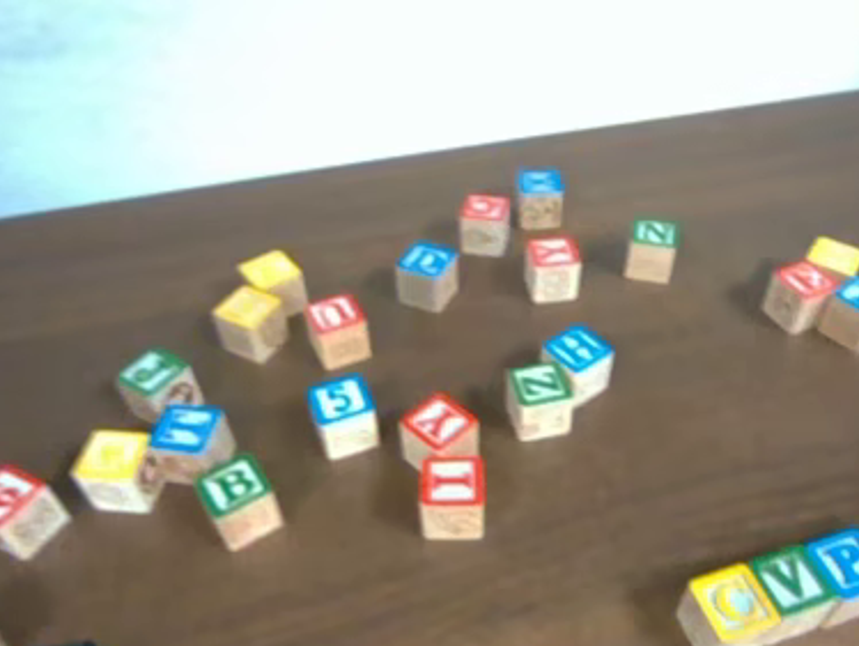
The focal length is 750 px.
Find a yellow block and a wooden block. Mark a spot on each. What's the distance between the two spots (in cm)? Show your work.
Yellow block: at (729, 594), depth ≈ 33.0 cm
Wooden block: at (453, 481), depth ≈ 37.0 cm
Gap in the image plane ≈ 13.2 cm
Depth gap = 37.0 − 33.0 = 4.0 cm
Distance = √(gap in the image plane² + depth gap²) = √(13.2² + 4.0²) = 13.8 cm
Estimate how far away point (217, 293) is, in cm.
51.3
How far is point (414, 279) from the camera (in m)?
0.48
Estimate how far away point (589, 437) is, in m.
0.43
